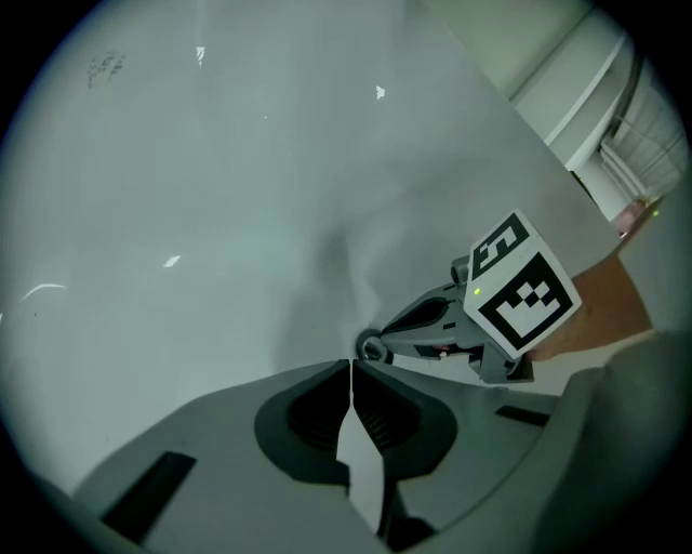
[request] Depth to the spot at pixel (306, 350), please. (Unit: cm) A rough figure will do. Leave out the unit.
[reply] 20
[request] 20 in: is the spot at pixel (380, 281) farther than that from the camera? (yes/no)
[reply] no
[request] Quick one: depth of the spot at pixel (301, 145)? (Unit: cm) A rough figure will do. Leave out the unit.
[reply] 23
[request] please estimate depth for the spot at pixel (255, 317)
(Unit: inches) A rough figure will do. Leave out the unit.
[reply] 8
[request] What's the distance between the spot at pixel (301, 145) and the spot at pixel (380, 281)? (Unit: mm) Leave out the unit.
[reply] 270
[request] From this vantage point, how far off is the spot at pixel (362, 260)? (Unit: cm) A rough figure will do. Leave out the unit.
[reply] 24
